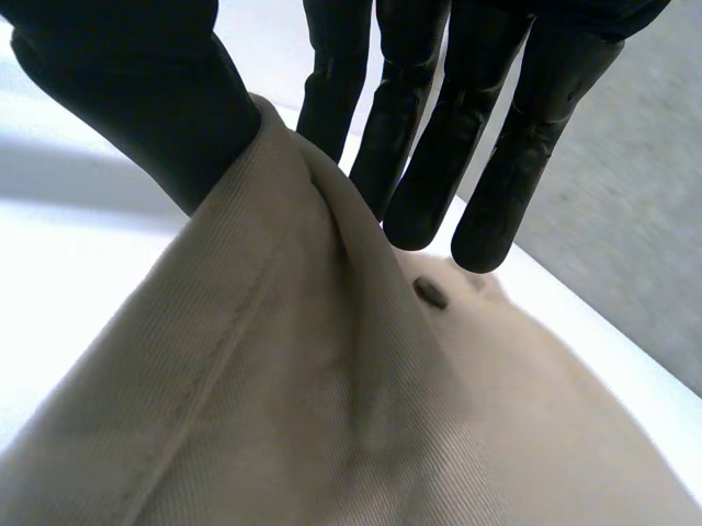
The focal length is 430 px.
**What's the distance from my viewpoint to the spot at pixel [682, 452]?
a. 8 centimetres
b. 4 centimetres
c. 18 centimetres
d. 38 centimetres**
d. 38 centimetres

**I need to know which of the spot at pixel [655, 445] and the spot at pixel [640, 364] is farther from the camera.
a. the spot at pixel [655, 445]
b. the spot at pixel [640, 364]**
b. the spot at pixel [640, 364]

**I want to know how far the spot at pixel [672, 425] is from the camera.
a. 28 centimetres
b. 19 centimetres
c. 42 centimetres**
c. 42 centimetres

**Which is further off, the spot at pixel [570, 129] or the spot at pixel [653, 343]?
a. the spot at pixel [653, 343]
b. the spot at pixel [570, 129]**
b. the spot at pixel [570, 129]

